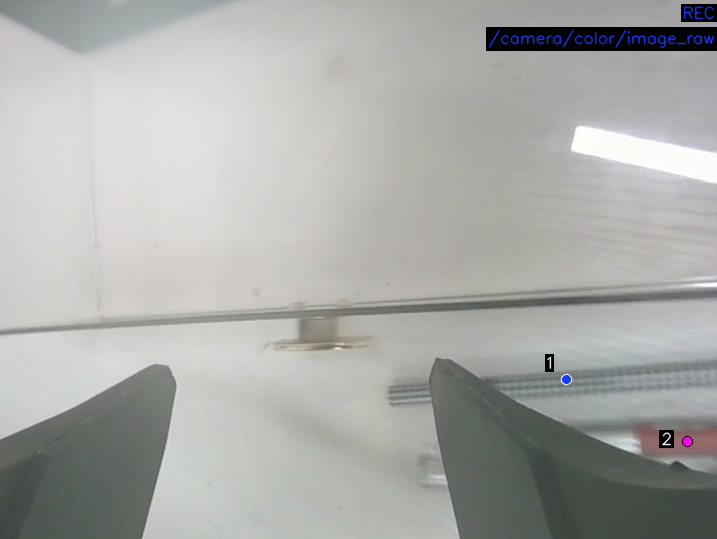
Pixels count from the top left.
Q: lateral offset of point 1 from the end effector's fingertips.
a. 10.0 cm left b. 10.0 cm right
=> b
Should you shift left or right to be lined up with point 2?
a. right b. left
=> a
